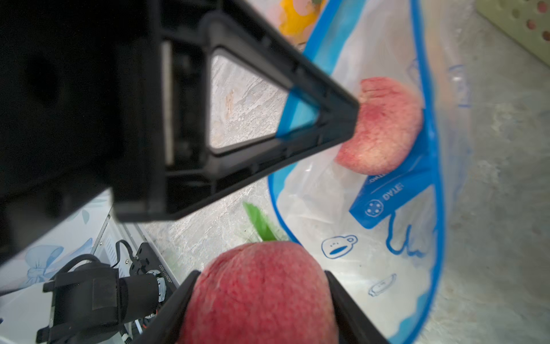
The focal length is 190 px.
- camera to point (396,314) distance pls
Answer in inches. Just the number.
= 7.0
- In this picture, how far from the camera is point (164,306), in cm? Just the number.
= 7.2
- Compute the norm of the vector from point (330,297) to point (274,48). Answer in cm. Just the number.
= 8.7
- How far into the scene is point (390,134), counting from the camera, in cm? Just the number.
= 12.6
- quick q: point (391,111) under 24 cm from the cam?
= Yes
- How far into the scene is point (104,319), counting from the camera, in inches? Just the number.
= 10.0
